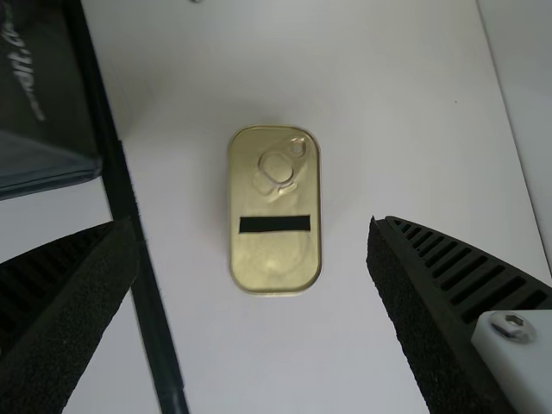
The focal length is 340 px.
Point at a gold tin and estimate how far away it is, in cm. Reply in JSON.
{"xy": [272, 159], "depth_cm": 19.6}
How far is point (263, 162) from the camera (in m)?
0.20
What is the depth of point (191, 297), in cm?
23.7
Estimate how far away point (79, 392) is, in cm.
22.5
